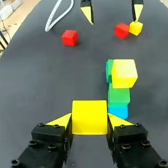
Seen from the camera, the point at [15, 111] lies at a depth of 225 mm.
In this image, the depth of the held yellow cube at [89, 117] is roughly 96 mm.
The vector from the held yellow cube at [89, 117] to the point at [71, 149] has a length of 128 mm.
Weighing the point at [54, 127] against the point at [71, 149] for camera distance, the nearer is the point at [54, 127].
